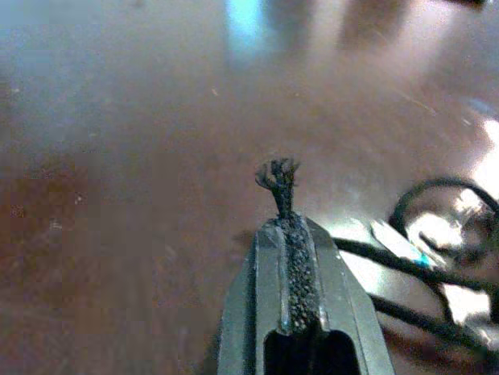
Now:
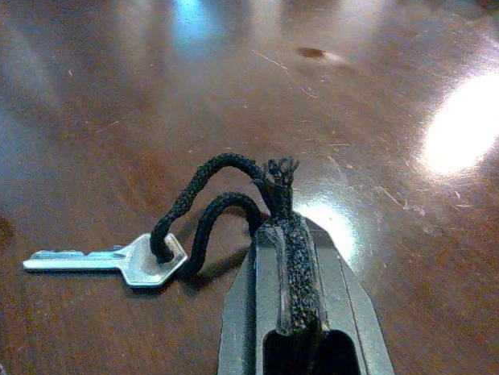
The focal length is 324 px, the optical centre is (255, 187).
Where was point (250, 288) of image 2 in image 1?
on the gripper
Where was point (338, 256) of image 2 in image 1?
on the gripper
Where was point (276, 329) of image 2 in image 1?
on the gripper
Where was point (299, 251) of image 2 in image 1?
on the gripper
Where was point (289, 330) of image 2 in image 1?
on the gripper
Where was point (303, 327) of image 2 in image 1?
on the gripper
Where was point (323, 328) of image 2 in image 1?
on the gripper
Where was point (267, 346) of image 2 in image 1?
on the gripper
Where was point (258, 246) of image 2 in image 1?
on the gripper
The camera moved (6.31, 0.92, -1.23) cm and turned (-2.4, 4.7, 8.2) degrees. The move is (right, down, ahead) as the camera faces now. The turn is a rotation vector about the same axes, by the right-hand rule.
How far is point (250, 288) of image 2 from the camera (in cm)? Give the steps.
Match in image 1: it moves with the camera, so can't triangulate
Estimated depth: about 7.4 cm
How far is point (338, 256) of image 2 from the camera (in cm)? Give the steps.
Match in image 1: it moves with the camera, so can't triangulate
Estimated depth: about 8.3 cm
